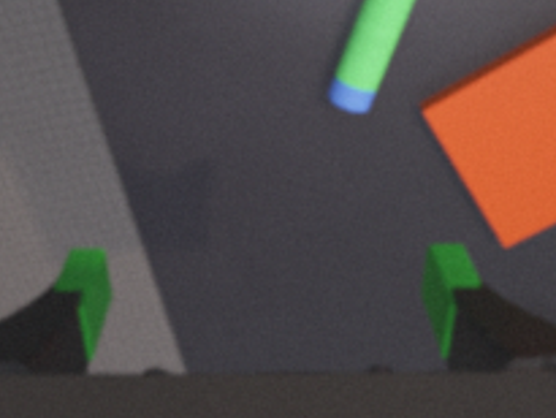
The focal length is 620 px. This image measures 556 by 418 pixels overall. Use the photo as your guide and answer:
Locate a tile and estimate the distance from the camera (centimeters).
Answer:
[554,123], 27.2 centimeters

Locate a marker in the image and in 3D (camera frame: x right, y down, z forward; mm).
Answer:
(389,1), at (42, -80, 234)

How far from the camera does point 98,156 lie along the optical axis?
1342mm

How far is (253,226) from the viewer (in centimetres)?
30.9

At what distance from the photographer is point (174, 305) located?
33.5cm

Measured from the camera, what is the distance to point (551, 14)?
0.26m
